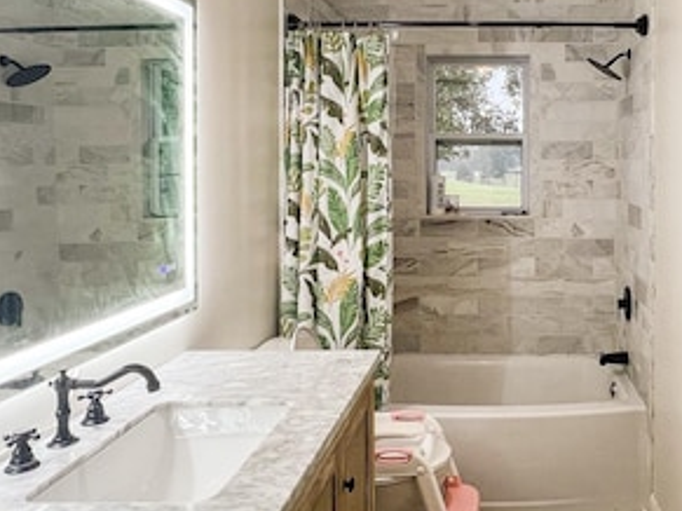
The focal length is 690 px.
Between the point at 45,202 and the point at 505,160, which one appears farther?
the point at 505,160

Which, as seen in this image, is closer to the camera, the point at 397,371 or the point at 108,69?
the point at 108,69

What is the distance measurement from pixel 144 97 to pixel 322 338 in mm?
1327

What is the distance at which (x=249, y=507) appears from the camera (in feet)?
3.58

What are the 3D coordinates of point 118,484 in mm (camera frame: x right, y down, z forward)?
(-425, 450, 1456)

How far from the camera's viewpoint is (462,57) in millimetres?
3613

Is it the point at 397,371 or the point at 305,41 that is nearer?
the point at 305,41

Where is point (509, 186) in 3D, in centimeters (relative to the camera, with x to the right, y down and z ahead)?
(94, -38, 365)

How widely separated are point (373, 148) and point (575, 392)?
1.68 meters

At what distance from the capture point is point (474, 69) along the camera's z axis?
3.65 m

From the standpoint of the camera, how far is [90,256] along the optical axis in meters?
1.68

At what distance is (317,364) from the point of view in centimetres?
188

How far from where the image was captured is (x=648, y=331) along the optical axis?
2.75m

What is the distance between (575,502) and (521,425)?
407 millimetres

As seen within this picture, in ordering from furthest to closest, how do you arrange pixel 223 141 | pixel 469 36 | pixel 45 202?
pixel 469 36 → pixel 223 141 → pixel 45 202

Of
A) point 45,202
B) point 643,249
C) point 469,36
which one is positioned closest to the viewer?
point 45,202

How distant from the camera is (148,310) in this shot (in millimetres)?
1928

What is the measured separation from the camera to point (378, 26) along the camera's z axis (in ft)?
9.87

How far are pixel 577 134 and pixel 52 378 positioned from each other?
2858mm

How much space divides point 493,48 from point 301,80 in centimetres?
123

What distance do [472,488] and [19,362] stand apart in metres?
1.75

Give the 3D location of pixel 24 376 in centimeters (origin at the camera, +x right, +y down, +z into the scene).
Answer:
(-59, 23, 144)

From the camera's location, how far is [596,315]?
355 cm
